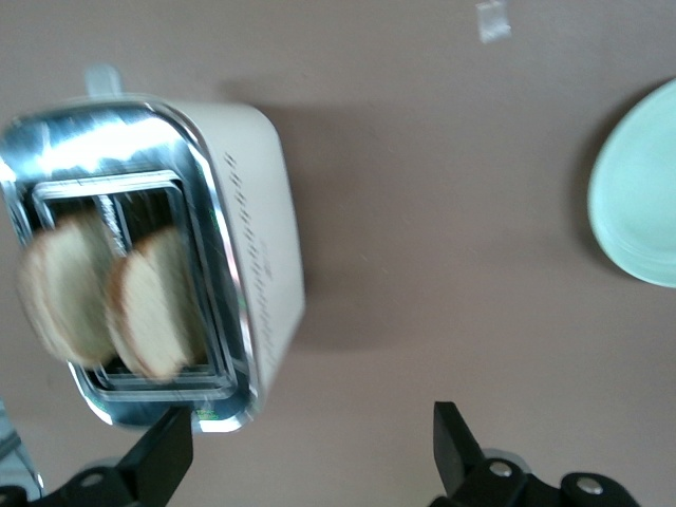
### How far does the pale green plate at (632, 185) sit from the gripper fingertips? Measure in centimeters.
37.9

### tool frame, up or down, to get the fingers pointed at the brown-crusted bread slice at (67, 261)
up

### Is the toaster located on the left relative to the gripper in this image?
Yes

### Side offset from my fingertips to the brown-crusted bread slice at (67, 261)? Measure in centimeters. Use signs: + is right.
-16.7

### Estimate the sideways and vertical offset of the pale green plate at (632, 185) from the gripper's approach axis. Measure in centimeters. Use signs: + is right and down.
[28.3, -11.1]

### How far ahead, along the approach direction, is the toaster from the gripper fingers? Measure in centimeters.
9.1

